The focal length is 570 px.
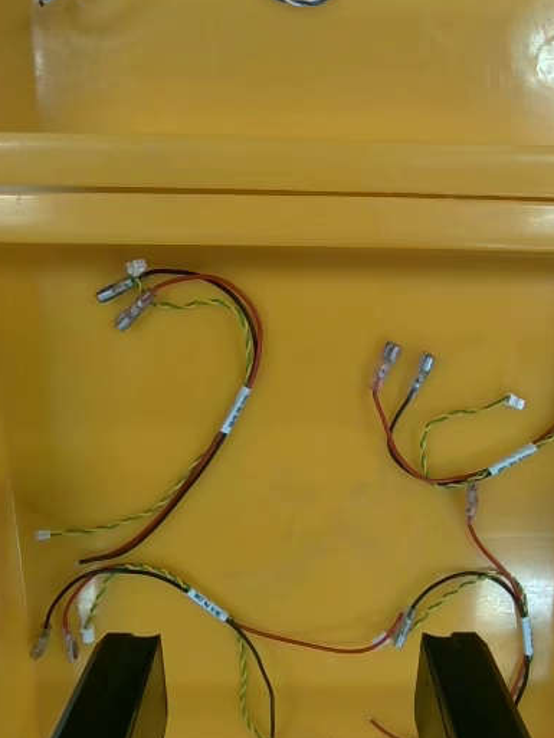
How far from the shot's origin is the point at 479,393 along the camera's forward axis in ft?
0.832

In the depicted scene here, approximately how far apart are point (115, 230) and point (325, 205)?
0.211ft

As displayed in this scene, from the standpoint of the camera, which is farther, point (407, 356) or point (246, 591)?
point (246, 591)

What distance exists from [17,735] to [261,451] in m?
0.189

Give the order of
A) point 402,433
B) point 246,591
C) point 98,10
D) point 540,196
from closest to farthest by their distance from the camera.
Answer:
point 540,196
point 98,10
point 402,433
point 246,591

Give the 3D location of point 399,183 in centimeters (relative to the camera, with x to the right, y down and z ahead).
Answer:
(3.7, -5.6, 17.1)

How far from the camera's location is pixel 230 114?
22.4 centimetres

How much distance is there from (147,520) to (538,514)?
188mm

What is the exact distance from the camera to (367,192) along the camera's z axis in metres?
0.171

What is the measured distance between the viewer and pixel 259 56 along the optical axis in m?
0.219

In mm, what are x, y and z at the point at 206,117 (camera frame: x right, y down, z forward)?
(-28, -99, 225)

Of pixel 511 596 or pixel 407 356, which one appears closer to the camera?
pixel 407 356

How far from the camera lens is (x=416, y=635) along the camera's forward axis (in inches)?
11.29

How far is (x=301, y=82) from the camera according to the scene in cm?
22.1

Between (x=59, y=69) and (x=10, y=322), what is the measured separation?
10.4 centimetres

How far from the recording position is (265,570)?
0.907 feet

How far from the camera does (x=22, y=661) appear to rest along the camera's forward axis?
0.282 meters

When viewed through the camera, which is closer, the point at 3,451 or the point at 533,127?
the point at 533,127

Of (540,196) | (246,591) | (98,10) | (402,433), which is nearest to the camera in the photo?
(540,196)

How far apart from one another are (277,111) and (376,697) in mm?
290

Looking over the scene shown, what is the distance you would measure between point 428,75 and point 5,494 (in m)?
0.257

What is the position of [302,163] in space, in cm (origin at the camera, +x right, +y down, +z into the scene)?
(0.8, -6.1, 16.9)

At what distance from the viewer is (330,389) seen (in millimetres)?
253
